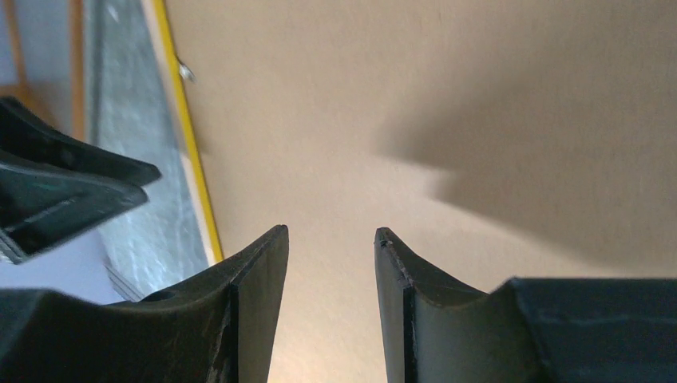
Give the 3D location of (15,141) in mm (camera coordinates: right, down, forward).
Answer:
(-247, -36, 258)

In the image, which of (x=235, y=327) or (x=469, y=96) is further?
(x=469, y=96)

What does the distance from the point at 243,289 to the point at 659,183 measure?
134 mm

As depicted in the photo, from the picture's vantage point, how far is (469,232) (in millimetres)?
163

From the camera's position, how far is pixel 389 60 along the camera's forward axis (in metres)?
0.16

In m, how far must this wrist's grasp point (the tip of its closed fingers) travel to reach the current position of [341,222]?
0.07

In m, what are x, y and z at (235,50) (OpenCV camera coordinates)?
(-0.069, -0.088, 0.218)

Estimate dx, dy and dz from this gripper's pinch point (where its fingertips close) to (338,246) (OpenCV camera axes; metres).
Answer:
(0.002, 0.019, 0.077)

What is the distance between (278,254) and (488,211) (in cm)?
9.4

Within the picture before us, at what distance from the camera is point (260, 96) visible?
0.22m

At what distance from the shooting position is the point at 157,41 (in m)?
0.25

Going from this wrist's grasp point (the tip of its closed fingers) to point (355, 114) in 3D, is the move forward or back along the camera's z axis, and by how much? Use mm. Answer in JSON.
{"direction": "forward", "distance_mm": 30}

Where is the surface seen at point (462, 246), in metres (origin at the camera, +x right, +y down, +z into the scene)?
(0.057, 0.027, 0.168)

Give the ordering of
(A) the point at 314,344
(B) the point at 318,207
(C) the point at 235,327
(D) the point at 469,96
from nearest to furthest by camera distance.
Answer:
(C) the point at 235,327, (D) the point at 469,96, (B) the point at 318,207, (A) the point at 314,344

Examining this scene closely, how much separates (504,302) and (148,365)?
4.9 cm

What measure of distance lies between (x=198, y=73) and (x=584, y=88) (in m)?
0.23

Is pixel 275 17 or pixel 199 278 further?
pixel 275 17

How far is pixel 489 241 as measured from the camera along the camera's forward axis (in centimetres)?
15.9

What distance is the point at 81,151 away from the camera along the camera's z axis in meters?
0.27

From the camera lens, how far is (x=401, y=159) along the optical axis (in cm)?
17.0

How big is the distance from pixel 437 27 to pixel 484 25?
0.02 m

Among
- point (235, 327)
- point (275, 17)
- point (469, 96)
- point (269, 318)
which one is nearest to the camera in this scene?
point (235, 327)

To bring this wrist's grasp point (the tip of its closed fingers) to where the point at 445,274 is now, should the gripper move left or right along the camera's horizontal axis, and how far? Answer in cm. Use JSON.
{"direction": "right", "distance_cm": 3.2}

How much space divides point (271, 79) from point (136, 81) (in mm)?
204

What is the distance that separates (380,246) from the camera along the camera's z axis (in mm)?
121

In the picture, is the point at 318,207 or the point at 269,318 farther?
the point at 318,207

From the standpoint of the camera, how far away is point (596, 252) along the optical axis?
0.14 m
